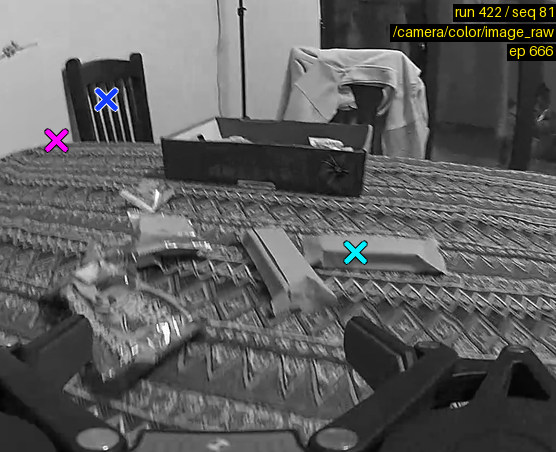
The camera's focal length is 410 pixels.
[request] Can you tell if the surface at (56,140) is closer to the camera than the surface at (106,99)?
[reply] Yep
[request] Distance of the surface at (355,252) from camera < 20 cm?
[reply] Nope
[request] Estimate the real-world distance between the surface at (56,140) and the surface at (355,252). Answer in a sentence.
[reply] The distance from the surface at (56,140) to the surface at (355,252) is 94.8 cm.
